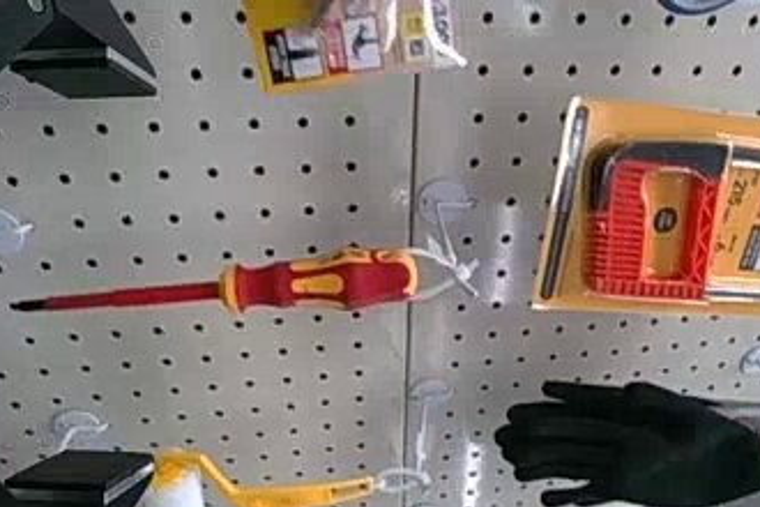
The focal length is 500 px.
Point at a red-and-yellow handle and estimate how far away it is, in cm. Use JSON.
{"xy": [355, 280], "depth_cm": 25.2}
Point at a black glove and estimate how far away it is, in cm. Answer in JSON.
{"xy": [636, 439], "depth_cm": 36.5}
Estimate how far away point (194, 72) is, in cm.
28.8
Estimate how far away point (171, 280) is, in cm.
34.5
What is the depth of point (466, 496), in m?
0.519
